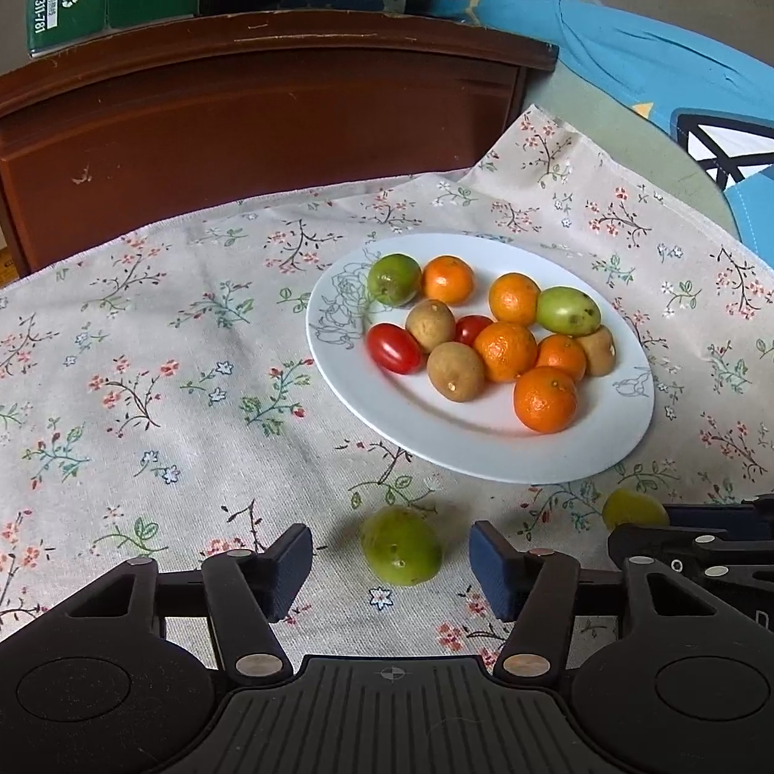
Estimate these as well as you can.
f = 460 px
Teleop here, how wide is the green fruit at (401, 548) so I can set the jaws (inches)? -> Something like 1.0 inches.
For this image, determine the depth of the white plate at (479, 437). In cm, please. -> Roughly 20.6 centimetres from the viewpoint.
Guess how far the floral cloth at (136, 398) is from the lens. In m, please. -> About 0.206 metres from the camera.
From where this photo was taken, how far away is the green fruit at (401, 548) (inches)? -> The green fruit at (401, 548) sits about 6.1 inches away.
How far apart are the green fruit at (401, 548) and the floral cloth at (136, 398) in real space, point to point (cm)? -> My estimate is 15.3 centimetres.
